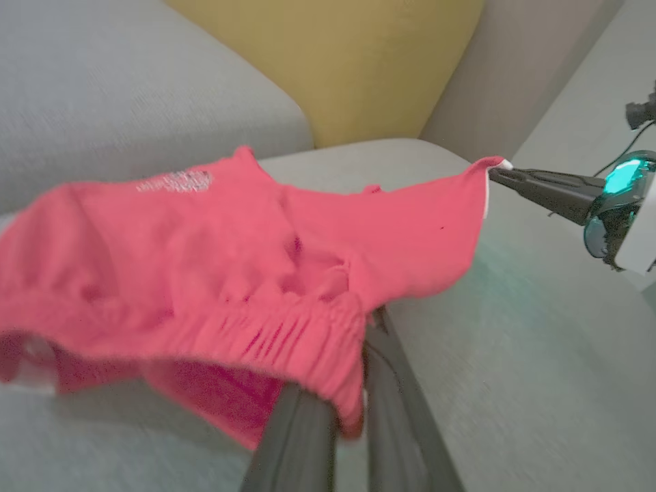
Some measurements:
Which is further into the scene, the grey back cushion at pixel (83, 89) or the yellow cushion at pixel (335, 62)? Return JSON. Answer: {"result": "yellow cushion"}
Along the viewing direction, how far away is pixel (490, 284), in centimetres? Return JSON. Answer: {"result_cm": 33.5}
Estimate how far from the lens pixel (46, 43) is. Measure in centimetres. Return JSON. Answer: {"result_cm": 45.9}
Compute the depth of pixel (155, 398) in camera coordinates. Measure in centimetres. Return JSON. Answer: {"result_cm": 17.2}
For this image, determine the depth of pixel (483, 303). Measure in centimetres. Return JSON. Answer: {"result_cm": 30.8}
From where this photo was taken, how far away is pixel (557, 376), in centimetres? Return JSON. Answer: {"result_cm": 27.5}
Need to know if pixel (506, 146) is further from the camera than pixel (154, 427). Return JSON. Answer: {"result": true}
